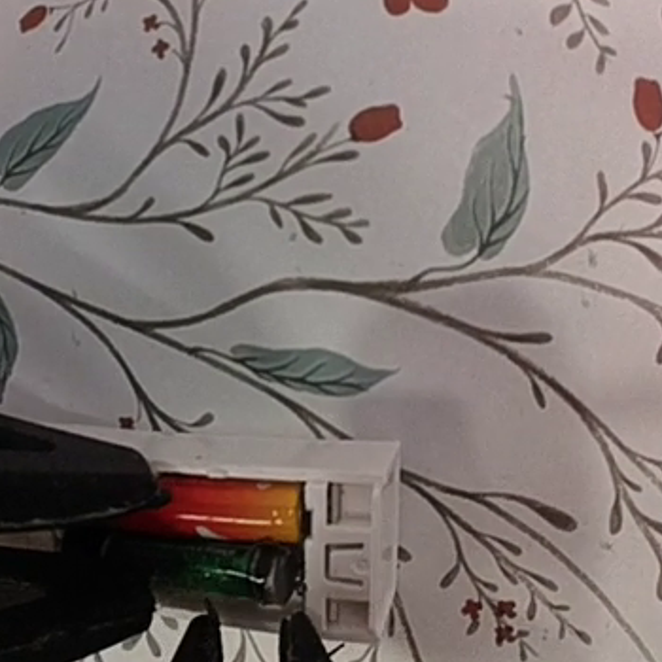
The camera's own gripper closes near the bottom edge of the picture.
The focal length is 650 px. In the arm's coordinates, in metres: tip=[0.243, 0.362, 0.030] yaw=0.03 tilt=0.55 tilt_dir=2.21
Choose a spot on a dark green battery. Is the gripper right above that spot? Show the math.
Dark green battery: at (261, 572)
Going straight down, the gripper lands at: (253, 633)
Gap right in the image ≈ 0.002 m
Gap up in the image ≈ 0.012 m
Image right, in the arm's axes = (cos(yaw), sin(yaw)) = (cos(0.03), sin(0.03)) = (1.000, 0.030)
Image up, in the arm's axes = (-sin(yaw), cos(yaw)) = (-0.030, 1.000)
Move = gap right × image right + gap up × image up = 0.002 × (1.000, 0.030) + 0.012 × (-0.030, 1.000) = (0.002, 0.012) m
New position = tip + move = (0.243, 0.362) + (0.002, 0.012) = (0.245, 0.374) m
Length of the move = √(0.002² + 0.012²) = 0.012 m
Lined up (within 0.02 m)? 0.012 < 0.02, so yes
